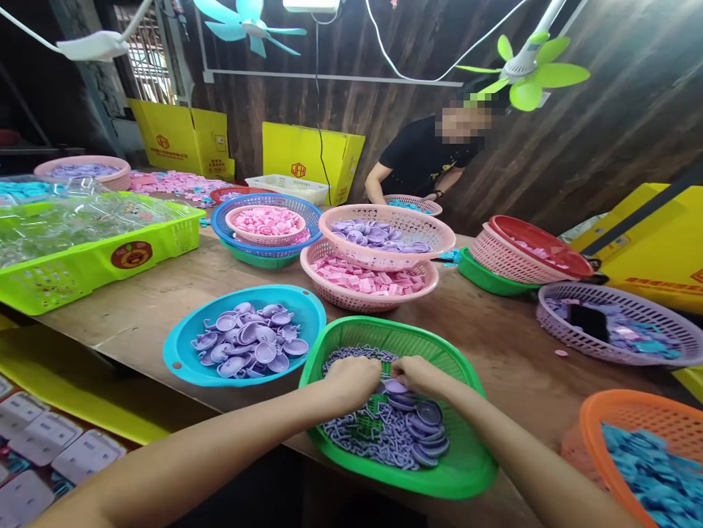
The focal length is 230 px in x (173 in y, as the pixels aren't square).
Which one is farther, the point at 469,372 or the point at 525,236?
the point at 525,236

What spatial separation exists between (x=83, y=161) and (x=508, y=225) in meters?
1.907

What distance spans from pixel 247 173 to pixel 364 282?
2.737m

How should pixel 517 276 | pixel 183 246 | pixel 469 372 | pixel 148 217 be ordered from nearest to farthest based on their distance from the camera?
pixel 469 372
pixel 148 217
pixel 183 246
pixel 517 276

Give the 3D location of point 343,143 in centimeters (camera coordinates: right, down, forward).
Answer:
(-6.3, -108.9, 153.7)

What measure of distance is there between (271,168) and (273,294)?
1878 millimetres

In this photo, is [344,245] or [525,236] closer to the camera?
[344,245]

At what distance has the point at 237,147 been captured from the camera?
234.2 centimetres

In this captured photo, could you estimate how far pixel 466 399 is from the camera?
1.055ft

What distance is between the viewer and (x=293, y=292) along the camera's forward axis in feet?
1.687

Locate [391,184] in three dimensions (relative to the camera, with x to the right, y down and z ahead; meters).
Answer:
(0.221, -0.603, 1.326)

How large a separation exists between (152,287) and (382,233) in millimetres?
659

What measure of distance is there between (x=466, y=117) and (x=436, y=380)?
3.287 feet

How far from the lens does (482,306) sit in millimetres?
763

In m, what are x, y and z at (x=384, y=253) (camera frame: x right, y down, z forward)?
(0.070, -0.032, 0.530)

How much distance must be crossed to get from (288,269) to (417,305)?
0.410m

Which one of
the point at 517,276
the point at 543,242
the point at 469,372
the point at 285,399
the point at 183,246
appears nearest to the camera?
the point at 285,399

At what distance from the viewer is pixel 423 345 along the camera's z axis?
48.8 centimetres

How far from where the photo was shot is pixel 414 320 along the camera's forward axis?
0.642 meters

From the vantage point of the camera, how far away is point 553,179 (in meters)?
1.753

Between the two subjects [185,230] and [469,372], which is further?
[185,230]

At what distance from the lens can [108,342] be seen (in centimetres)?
40.5

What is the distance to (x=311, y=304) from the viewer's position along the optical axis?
0.492 meters
